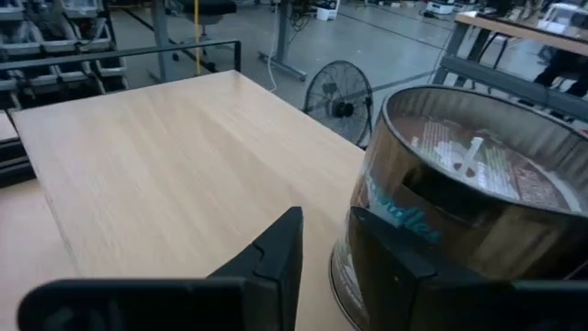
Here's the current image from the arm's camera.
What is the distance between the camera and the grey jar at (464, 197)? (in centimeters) 7.4
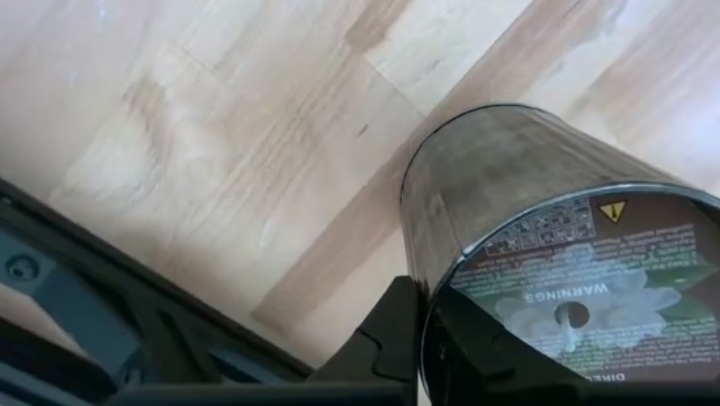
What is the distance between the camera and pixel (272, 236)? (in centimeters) 19.6
